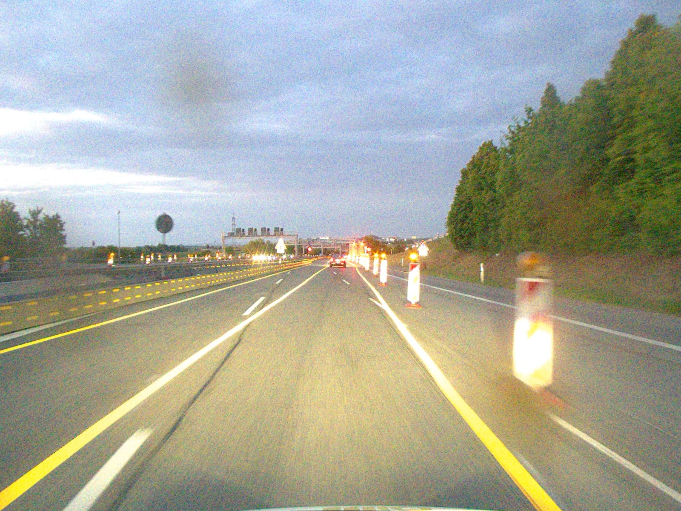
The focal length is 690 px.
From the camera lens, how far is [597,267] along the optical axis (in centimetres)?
3315

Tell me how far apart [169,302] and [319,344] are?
33.1 feet

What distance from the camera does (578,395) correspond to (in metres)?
7.40

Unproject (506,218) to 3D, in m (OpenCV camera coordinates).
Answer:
(11.87, -2.52, 49.11)

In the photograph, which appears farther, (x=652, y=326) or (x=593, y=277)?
(x=593, y=277)

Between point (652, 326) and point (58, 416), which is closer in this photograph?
point (58, 416)

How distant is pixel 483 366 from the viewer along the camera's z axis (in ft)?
31.1

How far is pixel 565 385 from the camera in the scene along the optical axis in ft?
26.3

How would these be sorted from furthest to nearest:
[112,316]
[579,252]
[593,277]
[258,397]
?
[579,252] > [593,277] > [112,316] > [258,397]

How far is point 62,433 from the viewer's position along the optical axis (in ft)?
19.2

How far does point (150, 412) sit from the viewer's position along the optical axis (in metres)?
6.59

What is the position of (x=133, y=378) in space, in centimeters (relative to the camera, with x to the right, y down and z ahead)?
(-251, 142, 834)

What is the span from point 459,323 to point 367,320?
2079 mm

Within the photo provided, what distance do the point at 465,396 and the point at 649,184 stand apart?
2821cm

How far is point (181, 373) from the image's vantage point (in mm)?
8679

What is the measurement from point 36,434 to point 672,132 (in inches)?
1193

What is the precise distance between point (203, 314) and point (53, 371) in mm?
8307

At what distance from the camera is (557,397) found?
7129 millimetres

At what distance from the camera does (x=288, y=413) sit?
6578 mm

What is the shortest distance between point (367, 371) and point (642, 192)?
98.0 ft

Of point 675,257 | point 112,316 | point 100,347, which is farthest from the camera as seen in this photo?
point 675,257

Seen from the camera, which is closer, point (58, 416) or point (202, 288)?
point (58, 416)

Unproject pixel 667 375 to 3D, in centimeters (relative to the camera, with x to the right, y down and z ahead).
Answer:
(420, 147, 885)
